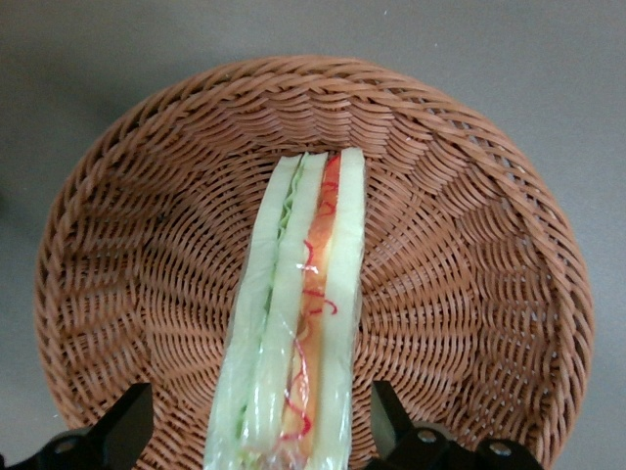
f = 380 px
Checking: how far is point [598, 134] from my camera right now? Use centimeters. ~21.2 cm
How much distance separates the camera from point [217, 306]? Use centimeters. ~24.1 cm
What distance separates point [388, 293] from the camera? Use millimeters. ~225 mm
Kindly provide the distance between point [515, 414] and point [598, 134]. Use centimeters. ~16.3 cm
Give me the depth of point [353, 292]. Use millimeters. ~154 mm
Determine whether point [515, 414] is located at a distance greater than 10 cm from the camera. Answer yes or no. yes
